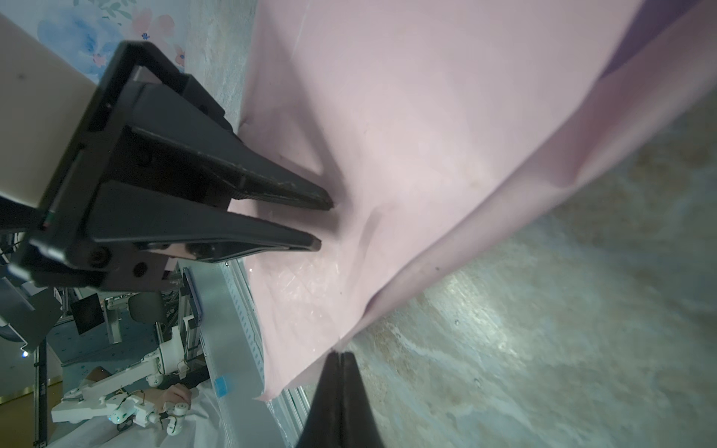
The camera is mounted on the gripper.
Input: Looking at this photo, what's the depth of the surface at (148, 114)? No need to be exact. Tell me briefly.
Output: From the viewpoint of this photo, the surface at (148, 114) is 10 cm away.
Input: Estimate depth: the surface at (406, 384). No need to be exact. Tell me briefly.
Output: From the lens, the surface at (406, 384) is about 19 cm away.
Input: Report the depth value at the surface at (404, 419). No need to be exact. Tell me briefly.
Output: In this image, the depth of the surface at (404, 419) is roughly 20 cm.
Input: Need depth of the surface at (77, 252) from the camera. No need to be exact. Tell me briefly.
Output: The surface at (77, 252) has a depth from the camera of 9 cm.
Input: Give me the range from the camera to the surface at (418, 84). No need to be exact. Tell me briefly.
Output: The camera sees the surface at (418, 84) at a depth of 6 cm.
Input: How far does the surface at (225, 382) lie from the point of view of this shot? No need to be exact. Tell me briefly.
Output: The surface at (225, 382) is at a depth of 62 cm.
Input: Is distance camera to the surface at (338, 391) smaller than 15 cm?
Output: yes
